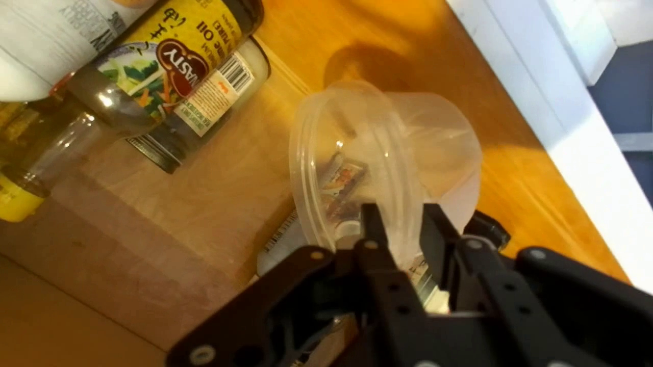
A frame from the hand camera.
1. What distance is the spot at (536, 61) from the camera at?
Approx. 0.200 metres.
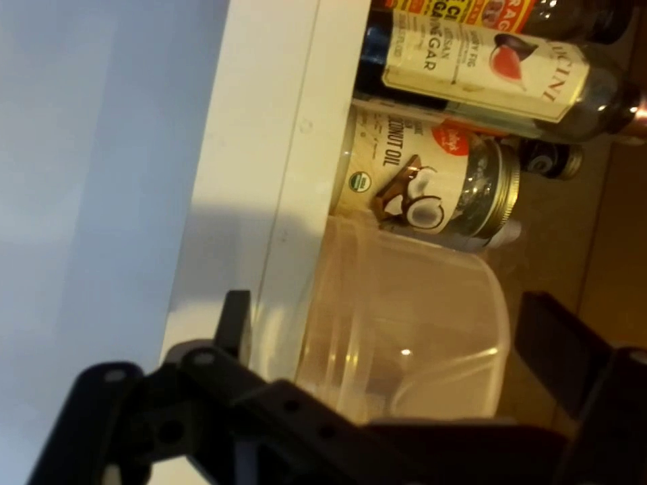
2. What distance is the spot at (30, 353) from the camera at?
Approx. 0.434 metres.
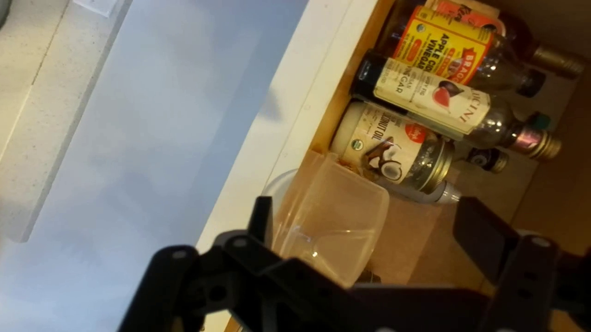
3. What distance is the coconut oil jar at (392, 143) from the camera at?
Approx. 0.386 metres.
